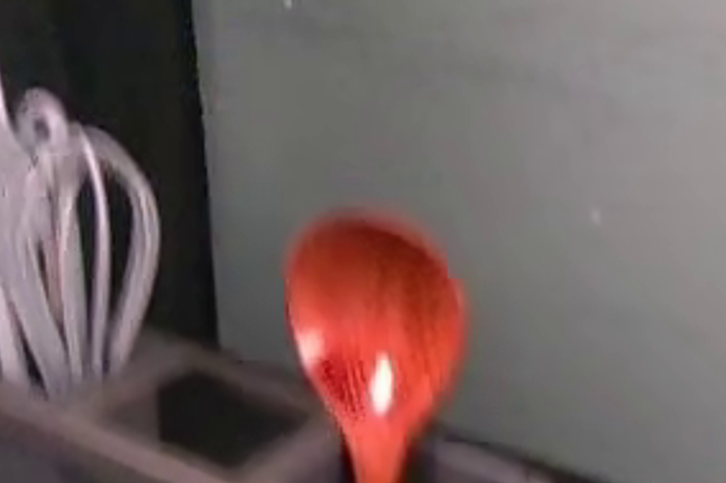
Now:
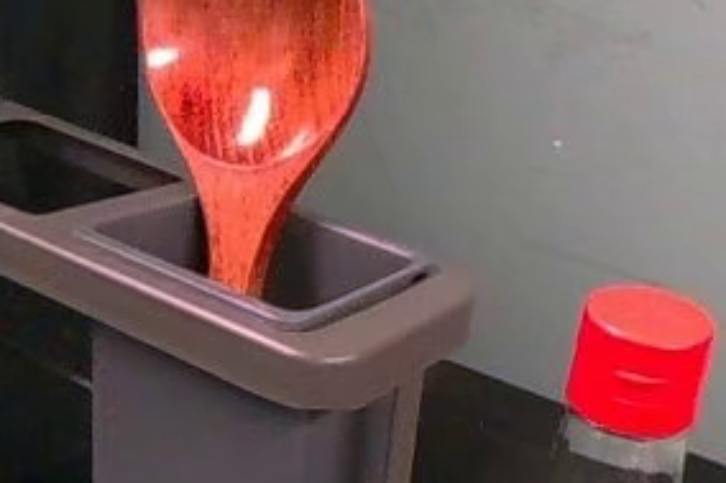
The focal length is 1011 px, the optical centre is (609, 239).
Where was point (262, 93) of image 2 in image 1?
[386, 364]
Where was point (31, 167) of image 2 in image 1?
[205, 406]
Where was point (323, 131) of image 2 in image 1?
[436, 390]
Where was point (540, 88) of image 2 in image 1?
[576, 165]
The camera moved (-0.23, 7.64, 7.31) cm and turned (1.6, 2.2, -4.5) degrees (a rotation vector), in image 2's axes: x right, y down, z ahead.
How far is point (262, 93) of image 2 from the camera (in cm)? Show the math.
Match in image 1: (386, 364)
Lens distortion: small
Without the rotation = (386, 364) rotated by (-1.6, -2.2, 4.5) degrees = (334, 374)
Parallax in y = 374 - 93 = 281 px
Pixels from centre = 374 - 239 = 135 px
Depth = (focal length * move down - pixels from centre * move ahead) / parallax = (1011 * 7.64 - 135 * 7.31) / 281 = (7724.04 - 986.85) / 281 = 6737.19 / 281 = 24.0 cm
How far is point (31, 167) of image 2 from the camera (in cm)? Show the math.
Match in image 1: (205, 406)
Lens distortion: small
Without the rotation = (205, 406) rotated by (-1.6, -2.2, 4.5) degrees = (144, 404)
Parallax in y = 404 - 167 = 237 px
Pixels from centre = 404 - 239 = 165 px
Depth = (focal length * move down - pixels from centre * move ahead) / parallax = (1011 * 7.64 - 165 * 7.31) / 237 = (7724.04 - 1206.15) / 237 = 6517.89 / 237 = 27.5 cm
